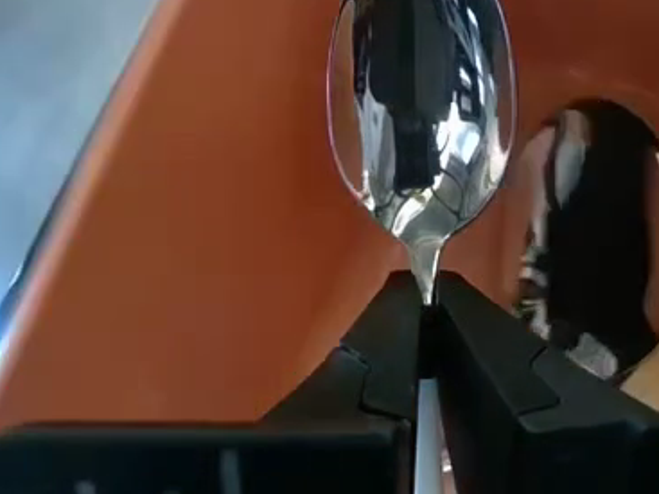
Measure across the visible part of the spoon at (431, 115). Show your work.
Actual size ≈ 2.8 cm
Edge pixels: (356, 115), (514, 115)
Apparent size = 514 − 356 = 158 px
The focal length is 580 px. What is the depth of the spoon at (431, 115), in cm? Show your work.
Distance from the camera = focal length × actual size ÷ apparent size = 580 × 2.8 ÷ 158 = 10.3 cm
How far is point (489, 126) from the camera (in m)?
0.100
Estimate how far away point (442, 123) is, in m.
0.099
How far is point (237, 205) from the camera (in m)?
0.110
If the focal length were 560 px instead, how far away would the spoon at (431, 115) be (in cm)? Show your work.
Distance from the camera = focal length × actual size ÷ apparent size = 560 × 2.8 ÷ 158 = 9.9 cm
